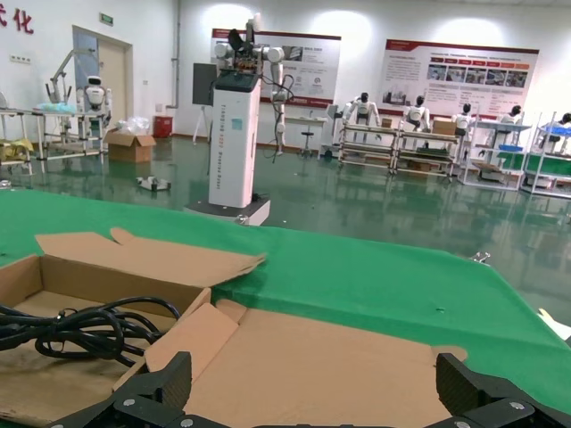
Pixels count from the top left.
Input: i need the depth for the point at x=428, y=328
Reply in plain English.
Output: I'd say 0.48 metres.
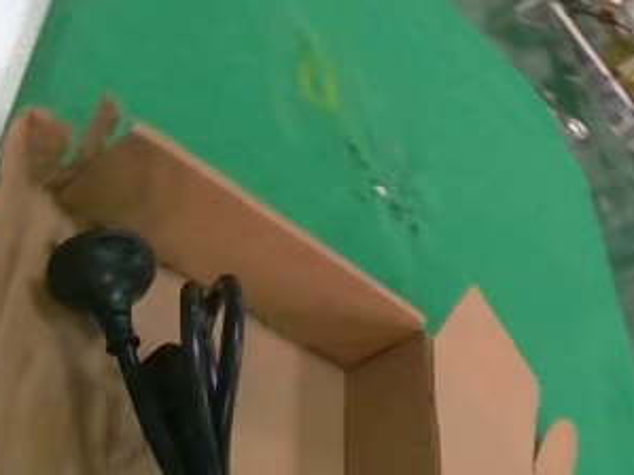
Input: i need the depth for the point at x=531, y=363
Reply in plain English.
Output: I'd say 0.59 metres.
